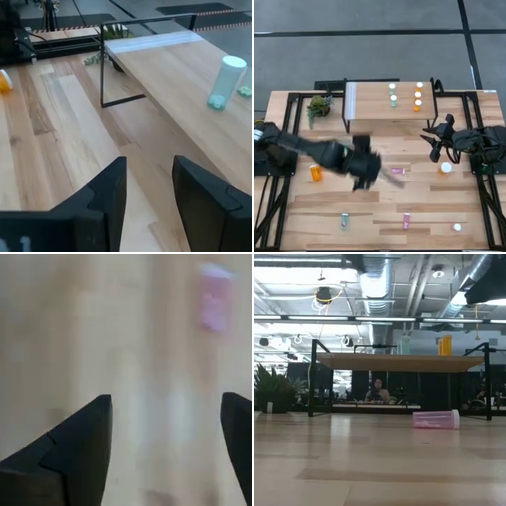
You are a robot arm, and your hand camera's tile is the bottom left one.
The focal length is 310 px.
* **the pink bottle at (213,298) long side (m):** 0.073
* **the pink bottle at (213,298) width (real) (m):** 0.031
